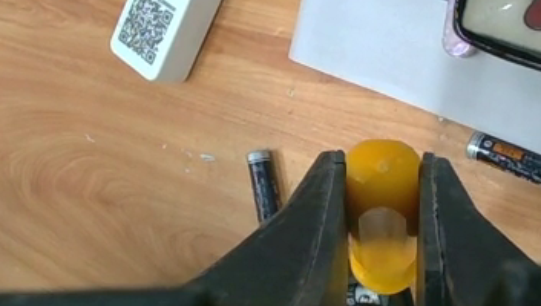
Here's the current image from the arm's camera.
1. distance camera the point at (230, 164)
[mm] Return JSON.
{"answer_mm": 300}
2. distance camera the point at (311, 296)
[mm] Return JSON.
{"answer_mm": 77}
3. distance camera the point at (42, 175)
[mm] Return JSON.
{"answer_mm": 380}
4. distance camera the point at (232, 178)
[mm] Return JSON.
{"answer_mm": 300}
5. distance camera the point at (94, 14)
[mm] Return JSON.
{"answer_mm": 352}
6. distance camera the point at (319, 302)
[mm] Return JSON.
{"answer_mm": 78}
